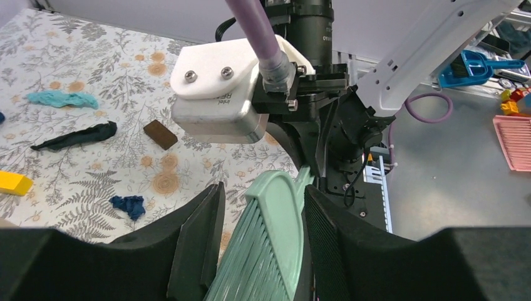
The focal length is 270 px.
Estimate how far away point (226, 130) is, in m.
0.125
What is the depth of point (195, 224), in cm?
8.9
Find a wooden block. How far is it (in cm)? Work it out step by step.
Position in the image: (164, 138)
Edge pixels: (148, 123), (173, 145)
Span in pixels = √((173 - 148)² + (145 - 123)²) = 33 px
Real span ≈ 6.3 cm
Depth = focal length · real span / span in pixels = 270 · 6.3 / 33 = 51.5 cm
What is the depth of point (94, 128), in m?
0.471
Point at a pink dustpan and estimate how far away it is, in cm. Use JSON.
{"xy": [513, 126], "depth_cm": 62.3}
